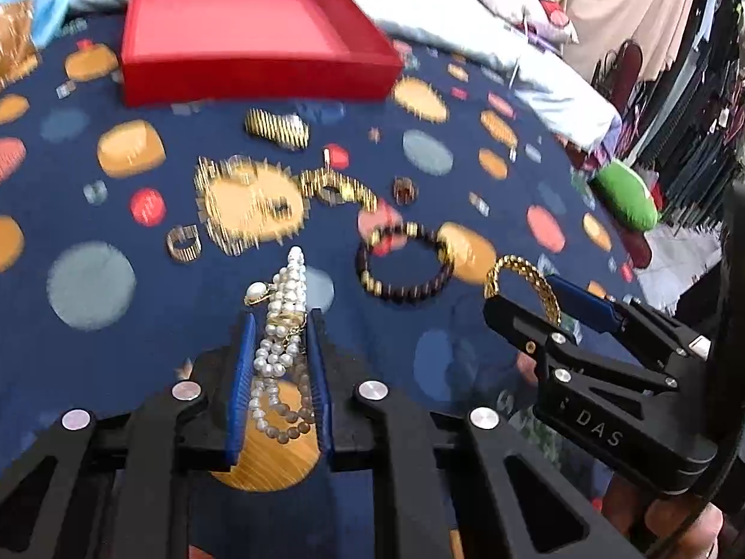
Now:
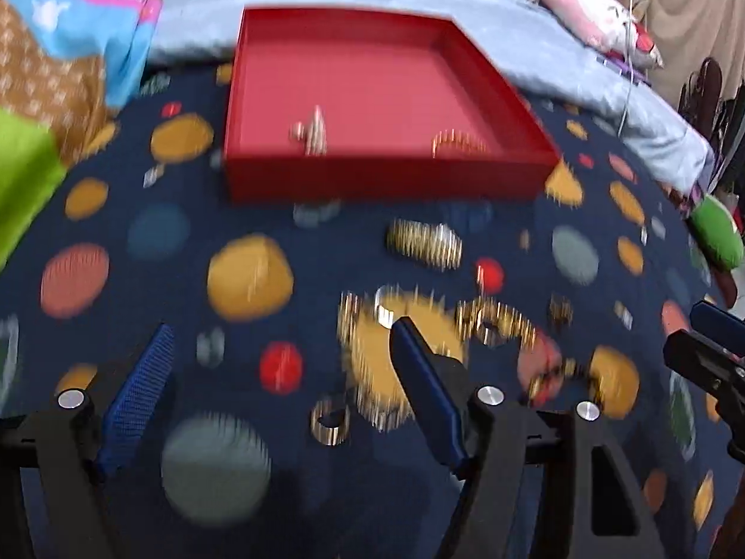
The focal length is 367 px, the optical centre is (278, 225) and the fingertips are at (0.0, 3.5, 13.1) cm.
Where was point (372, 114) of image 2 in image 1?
[247, 40]
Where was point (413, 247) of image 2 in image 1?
[266, 130]
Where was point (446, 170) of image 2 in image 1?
[296, 72]
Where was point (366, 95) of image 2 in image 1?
[243, 26]
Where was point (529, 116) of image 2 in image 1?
[379, 34]
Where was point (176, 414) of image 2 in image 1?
[63, 243]
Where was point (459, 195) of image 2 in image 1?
[314, 97]
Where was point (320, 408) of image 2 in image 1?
[177, 235]
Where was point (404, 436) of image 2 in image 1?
[247, 258]
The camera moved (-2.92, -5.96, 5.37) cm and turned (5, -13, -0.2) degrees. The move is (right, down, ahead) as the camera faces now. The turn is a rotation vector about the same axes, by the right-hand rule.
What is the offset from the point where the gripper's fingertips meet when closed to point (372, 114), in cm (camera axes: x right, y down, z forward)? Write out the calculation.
Same point in image 1: (247, 40)
Lens distortion: too large to triangulate
Depth by eye ≈ 30.0 cm
Right of the camera ≈ 8.1 cm
Down from the camera ≈ -9.6 cm
Offset = (right, down, depth) − fingertips = (8.1, -9.6, 30.0) − (0.0, 3.5, 13.1) = (8.1, -13.1, 16.9) cm
Between the fingers? no
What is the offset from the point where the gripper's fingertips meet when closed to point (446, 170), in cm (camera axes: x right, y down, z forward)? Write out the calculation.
Same point in image 1: (296, 72)
Lens distortion: too large to triangulate
Depth by eye ≈ 21.3 cm
Right of the camera ≈ 10.6 cm
Down from the camera ≈ -3.5 cm
Offset = (right, down, depth) − fingertips = (10.6, -3.5, 21.3) − (0.0, 3.5, 13.1) = (10.6, -7.0, 8.2) cm
Between the fingers? no
